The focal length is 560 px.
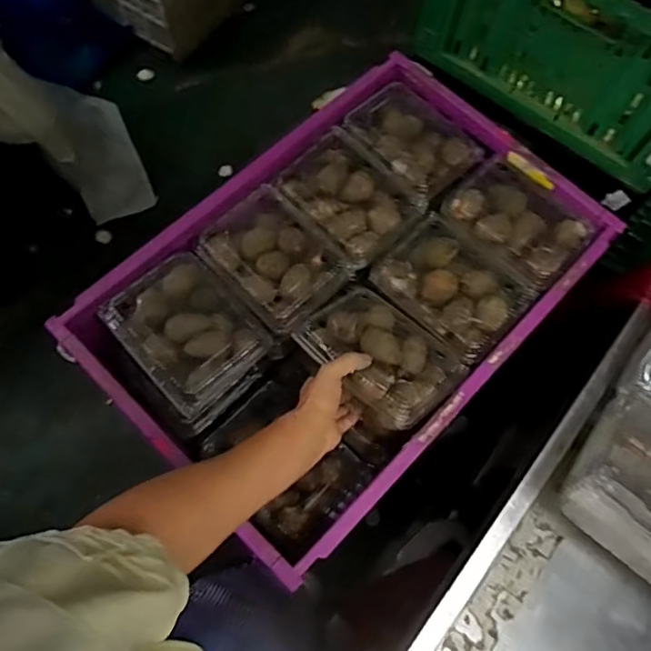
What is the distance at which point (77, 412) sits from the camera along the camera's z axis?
141.9 cm

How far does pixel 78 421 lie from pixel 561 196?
1.24m

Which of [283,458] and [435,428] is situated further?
[435,428]

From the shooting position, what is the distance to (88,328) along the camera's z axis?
0.64 m

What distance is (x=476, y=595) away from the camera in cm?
53.3

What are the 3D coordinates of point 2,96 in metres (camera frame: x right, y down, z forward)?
(-0.718, -0.508, 1.234)

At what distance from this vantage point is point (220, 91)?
1851mm

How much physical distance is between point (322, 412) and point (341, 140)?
1.272ft

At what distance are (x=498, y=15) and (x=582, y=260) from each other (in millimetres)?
336

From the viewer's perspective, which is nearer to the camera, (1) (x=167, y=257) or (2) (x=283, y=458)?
(2) (x=283, y=458)

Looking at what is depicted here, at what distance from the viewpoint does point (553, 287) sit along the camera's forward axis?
657mm

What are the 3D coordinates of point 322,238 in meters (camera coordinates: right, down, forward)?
(-0.004, -0.108, 0.690)

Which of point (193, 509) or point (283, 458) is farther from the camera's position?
point (283, 458)

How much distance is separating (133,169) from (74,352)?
104.3 cm

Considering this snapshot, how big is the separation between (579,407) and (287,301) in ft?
1.11

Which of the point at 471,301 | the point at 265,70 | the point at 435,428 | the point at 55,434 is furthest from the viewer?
the point at 265,70

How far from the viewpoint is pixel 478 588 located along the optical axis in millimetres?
532

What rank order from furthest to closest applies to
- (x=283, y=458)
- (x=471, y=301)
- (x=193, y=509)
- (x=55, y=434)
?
(x=55, y=434)
(x=471, y=301)
(x=283, y=458)
(x=193, y=509)

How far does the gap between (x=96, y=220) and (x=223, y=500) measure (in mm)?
1284

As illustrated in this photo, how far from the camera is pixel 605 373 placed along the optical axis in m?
0.59

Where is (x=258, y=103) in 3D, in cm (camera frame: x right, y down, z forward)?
(-23.5, -78.0, 194.9)

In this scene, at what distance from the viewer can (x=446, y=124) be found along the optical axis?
2.510 feet

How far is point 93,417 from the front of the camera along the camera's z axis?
1432mm
